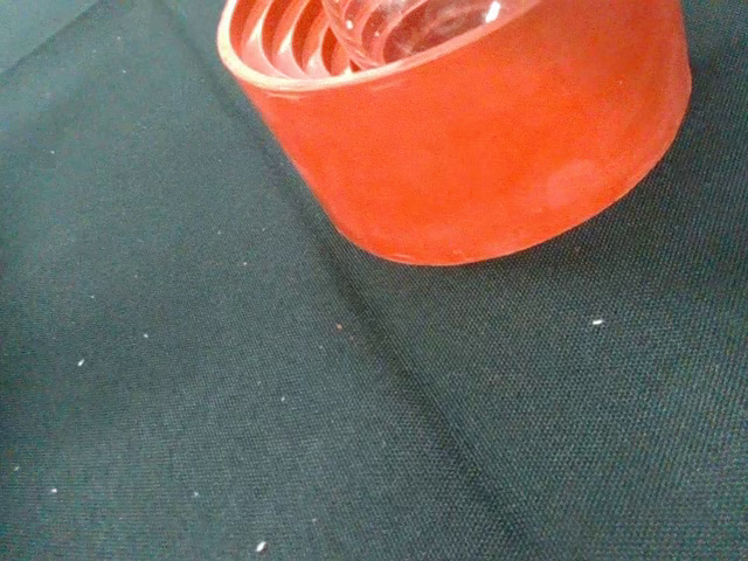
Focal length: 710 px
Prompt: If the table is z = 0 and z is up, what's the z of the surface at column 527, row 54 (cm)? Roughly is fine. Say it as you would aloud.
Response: four centimetres

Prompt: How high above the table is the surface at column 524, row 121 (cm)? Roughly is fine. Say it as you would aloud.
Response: three centimetres

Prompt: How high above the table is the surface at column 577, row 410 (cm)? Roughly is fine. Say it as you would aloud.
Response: zero centimetres

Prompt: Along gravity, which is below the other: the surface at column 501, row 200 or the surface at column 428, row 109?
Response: the surface at column 501, row 200

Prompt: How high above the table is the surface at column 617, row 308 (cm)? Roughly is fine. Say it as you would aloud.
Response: zero centimetres

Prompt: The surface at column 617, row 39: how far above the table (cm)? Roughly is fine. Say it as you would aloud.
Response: three centimetres

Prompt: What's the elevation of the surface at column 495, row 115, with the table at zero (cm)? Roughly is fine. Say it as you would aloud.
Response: three centimetres

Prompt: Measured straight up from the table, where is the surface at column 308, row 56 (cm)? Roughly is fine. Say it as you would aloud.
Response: three centimetres

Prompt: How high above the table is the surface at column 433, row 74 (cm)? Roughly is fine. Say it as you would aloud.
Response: five centimetres

